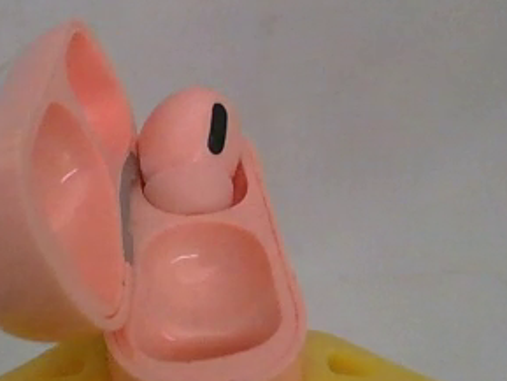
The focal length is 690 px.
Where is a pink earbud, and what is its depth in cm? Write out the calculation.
Location: (190, 141)
Endpoints: (137, 150), (241, 150)
Size in the image = 241 − 137 = 104 px
Physical size ≈ 1.5 cm
Distance = focal length × physical size ÷ size in the image = 690 × 1.5 ÷ 104 = 10.0 cm
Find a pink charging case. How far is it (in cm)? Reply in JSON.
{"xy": [197, 313], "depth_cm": 7.9}
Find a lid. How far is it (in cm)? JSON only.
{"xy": [30, 215], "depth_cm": 6.3}
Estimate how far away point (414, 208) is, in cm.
27.8
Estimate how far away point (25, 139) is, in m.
0.070
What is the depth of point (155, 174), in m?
0.095
